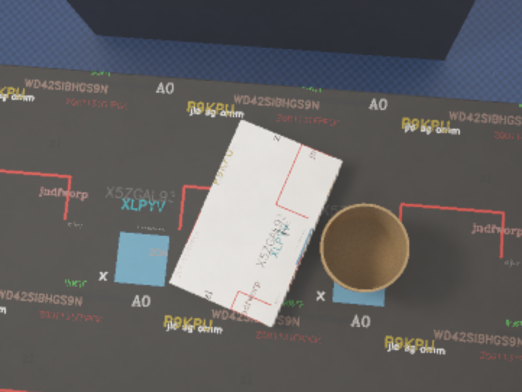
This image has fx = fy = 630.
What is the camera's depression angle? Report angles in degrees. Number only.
79
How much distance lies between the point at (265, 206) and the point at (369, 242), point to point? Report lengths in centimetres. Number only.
12
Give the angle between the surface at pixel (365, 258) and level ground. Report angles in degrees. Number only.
0
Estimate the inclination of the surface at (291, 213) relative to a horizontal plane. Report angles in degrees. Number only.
0
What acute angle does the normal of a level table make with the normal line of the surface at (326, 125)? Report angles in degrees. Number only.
0
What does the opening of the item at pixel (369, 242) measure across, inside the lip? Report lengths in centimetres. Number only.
8
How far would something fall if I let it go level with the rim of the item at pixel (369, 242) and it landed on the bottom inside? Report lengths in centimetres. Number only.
8
